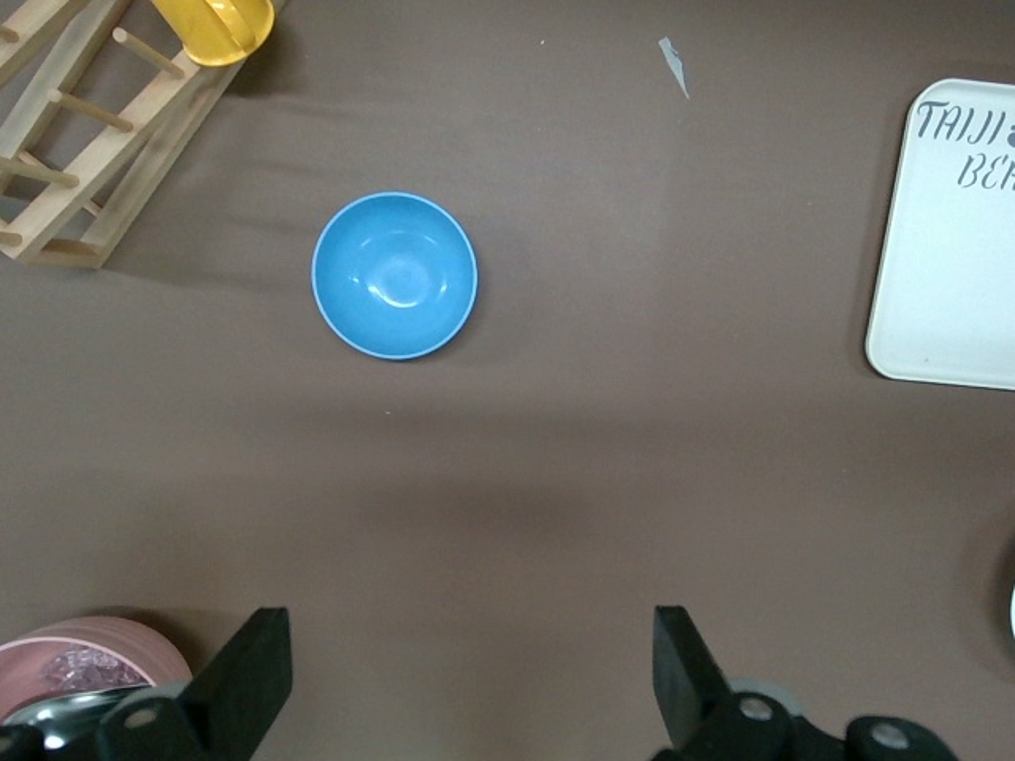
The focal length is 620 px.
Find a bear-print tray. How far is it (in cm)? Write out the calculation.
Pixel: (950, 240)
Edge pixels: (939, 81), (939, 382)
Size in the image = 382 - 81 = 301 px
Actual size ≈ 26.9 cm
Depth = focal length · actual size / size in the image = 620 · 26.9 / 301 = 55.4 cm
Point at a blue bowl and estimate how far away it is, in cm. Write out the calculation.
Pixel: (392, 276)
Edge pixels: (311, 276), (478, 276)
Size in the image = 478 - 311 = 167 px
Actual size ≈ 13.6 cm
Depth = focal length · actual size / size in the image = 620 · 13.6 / 167 = 50.5 cm
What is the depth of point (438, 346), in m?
0.511
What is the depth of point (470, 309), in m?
0.510
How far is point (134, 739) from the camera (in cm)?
9.8
